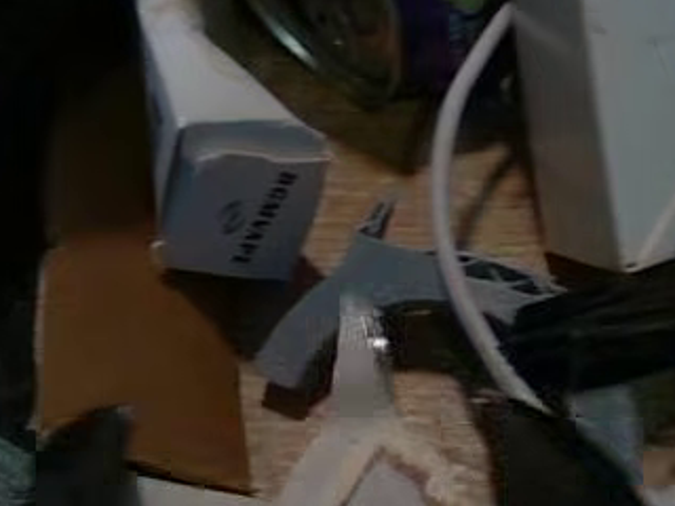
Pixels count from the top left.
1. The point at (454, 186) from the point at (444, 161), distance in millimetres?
23 millimetres.
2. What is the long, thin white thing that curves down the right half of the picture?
A white cable or cord
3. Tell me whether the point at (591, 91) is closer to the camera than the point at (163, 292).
Yep.
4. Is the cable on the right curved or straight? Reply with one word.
Curved
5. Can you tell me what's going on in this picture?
A dim, blurry view of a cluttered wood-look surface shows a white box with dark printing, a piece of brown cardboard, a curved grey object, a white cord and part of another pale box, with dark shapes around the edges.
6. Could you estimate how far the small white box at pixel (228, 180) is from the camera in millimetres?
137 millimetres.
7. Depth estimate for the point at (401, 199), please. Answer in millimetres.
166 millimetres.
